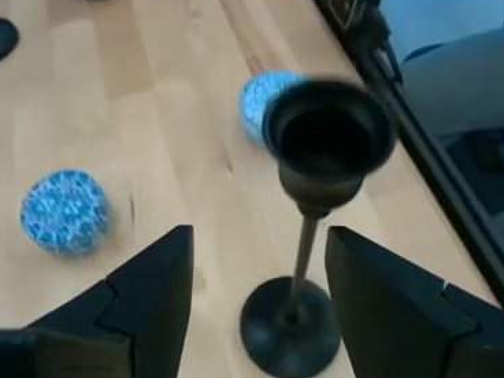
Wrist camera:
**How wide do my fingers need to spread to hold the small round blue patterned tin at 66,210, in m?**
Best guess: 0.061m.

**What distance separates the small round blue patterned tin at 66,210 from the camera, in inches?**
13.1in, roughly.

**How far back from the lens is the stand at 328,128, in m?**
About 0.122m from the camera.

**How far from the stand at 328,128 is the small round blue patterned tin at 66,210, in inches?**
Roughly 10.2in.

